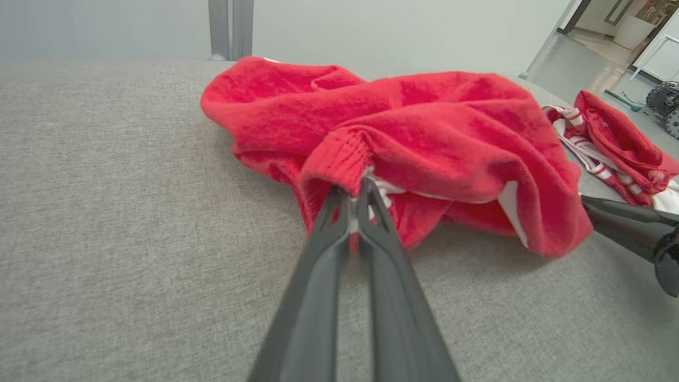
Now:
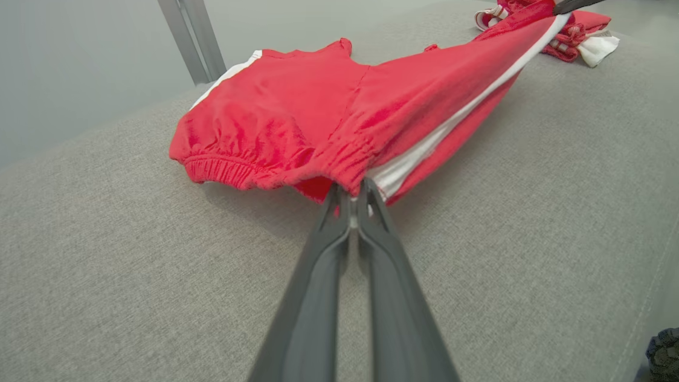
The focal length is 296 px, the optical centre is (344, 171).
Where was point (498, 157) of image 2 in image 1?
[533, 334]
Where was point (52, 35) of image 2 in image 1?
out of view
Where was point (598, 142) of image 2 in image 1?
[659, 347]
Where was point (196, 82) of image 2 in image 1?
[213, 52]
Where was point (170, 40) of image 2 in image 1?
[203, 4]
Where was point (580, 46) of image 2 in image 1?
[655, 196]
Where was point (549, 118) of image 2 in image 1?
[607, 288]
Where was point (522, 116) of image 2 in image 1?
[574, 272]
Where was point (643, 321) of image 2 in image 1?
out of view
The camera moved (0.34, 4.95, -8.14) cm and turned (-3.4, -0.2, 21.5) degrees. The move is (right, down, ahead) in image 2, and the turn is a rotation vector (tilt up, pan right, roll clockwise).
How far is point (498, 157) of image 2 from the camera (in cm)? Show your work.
Same point in image 1: (533, 334)
Lens distortion: small
With the camera's turn undone = (533, 334) rotated by (3.4, 0.2, -21.5) degrees = (573, 235)
Parallax in y = 235 − 157 = 78 px
Pixels from centre = 235 − 171 = 64 px
Depth = (focal length × move down − pixels from centre × move ahead) ÷ parallax = (296 × 4.95 − 64 × (-8.14)) ÷ 78 = (1465.2 − (-520.96)) ÷ 78 = 1986.16 ÷ 78 = 25.5 cm
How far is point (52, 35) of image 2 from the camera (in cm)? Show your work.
Same point in image 1: out of view, so can't triangulate
Estimated depth ≈ 46.5 cm
